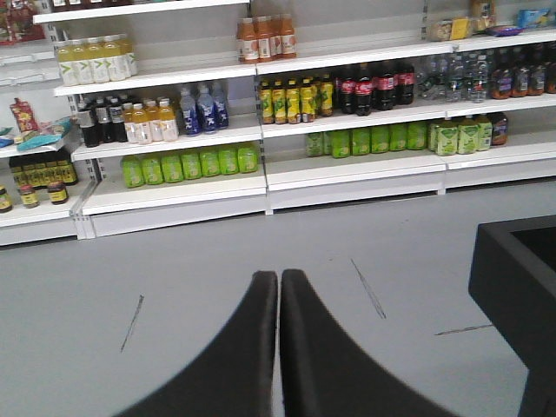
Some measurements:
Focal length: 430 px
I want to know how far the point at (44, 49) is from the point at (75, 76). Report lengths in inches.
14.4
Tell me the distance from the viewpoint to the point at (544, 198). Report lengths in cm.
206.9
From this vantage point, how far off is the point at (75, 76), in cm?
188.6
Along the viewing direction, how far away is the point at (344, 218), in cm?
207.0
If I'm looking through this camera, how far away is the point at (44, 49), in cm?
209.1
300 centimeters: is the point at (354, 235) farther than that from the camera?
no
